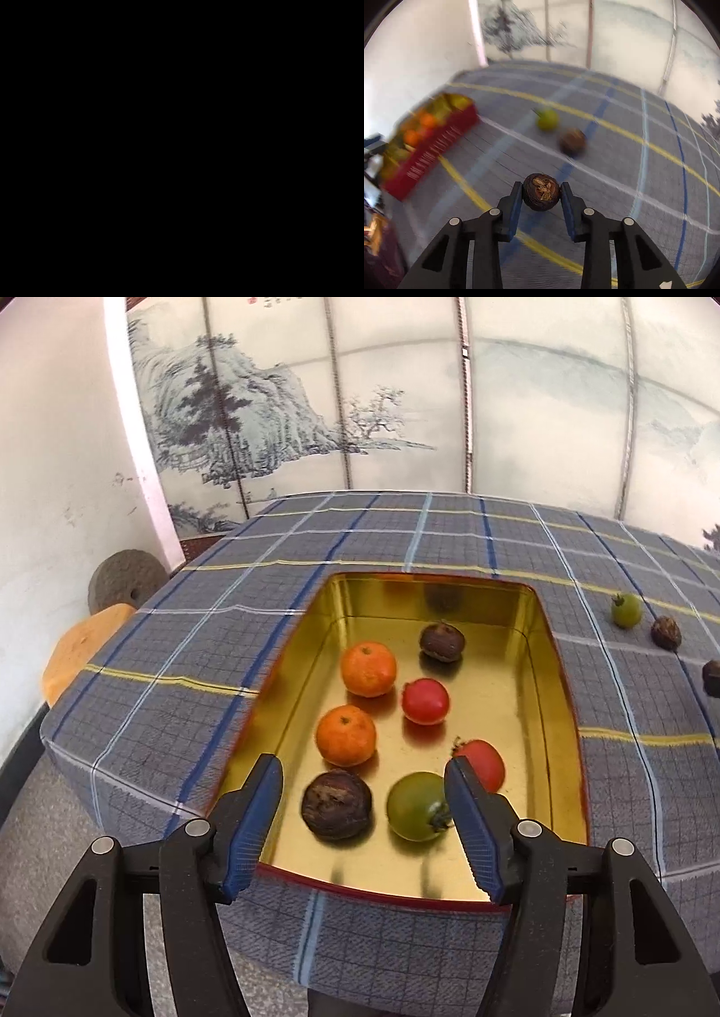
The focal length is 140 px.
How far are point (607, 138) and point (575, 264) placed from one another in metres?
0.19

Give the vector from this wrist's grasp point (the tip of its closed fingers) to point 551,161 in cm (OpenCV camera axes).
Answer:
(1.3, -2.1, 5.7)

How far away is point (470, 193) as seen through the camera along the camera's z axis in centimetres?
15.7

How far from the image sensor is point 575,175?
0.17 metres

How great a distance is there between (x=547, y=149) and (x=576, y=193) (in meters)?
0.08

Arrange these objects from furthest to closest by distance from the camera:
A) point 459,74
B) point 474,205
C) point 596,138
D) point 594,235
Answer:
point 459,74, point 596,138, point 474,205, point 594,235

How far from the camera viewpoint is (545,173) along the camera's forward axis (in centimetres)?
17.5

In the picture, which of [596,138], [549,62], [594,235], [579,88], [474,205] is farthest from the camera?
[549,62]

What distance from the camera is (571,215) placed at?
0.252 ft

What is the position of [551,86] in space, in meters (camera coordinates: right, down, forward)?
(0.029, -0.176, 0.344)

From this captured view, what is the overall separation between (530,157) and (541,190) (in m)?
0.09

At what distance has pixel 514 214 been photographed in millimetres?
81

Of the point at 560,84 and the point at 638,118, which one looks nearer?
the point at 638,118

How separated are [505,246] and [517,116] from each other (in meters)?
0.22

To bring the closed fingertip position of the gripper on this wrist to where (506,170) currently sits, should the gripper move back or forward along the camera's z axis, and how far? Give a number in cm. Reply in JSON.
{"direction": "forward", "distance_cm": 5.1}

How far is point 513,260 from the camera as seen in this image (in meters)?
0.11

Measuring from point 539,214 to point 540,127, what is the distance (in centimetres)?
13.1

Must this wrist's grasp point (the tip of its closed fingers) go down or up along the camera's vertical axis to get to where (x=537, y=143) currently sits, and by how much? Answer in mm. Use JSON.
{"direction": "up", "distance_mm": 48}

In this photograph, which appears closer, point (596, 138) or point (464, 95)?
point (596, 138)

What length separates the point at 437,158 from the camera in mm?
192

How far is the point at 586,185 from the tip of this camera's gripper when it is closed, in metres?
0.06

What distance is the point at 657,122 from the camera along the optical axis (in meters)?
0.24

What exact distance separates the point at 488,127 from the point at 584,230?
235 mm

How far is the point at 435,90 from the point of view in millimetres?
1168

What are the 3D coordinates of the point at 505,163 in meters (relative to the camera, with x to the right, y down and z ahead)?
(-0.050, 0.016, 0.188)

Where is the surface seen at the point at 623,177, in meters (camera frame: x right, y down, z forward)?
(0.115, 0.036, 0.164)

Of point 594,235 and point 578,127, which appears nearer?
point 594,235
